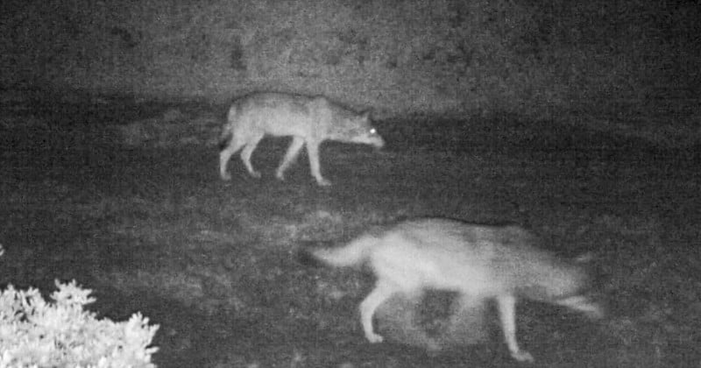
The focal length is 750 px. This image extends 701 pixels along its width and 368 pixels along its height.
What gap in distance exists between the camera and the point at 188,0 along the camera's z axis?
58.4ft

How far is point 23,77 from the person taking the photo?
693 inches

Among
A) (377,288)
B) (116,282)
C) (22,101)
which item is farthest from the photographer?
(22,101)

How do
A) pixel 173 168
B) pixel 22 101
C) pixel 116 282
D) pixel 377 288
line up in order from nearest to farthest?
pixel 377 288
pixel 116 282
pixel 173 168
pixel 22 101

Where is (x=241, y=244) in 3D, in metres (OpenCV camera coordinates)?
(-1.06, 0.58, 7.28)

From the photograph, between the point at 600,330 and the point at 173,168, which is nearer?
the point at 600,330

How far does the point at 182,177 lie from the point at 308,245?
12.7 feet

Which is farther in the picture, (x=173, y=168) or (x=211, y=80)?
(x=211, y=80)

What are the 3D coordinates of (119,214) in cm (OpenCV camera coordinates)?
(-249, 33, 806)

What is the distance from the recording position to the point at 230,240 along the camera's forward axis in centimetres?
736

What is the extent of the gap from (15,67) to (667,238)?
15.5 metres

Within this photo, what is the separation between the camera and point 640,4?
1812 centimetres

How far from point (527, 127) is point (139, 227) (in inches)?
347

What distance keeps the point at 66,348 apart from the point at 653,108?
1594 centimetres

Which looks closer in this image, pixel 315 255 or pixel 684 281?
pixel 315 255

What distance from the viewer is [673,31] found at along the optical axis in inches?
722

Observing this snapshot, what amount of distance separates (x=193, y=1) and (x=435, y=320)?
13864 millimetres

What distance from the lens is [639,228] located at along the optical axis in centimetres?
820

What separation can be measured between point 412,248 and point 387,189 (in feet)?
14.1

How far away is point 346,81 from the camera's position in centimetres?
1716

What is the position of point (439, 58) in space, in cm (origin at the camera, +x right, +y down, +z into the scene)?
(202, -286, 1702)

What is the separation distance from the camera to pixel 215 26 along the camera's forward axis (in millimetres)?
17656

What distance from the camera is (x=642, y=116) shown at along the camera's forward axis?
15609 millimetres
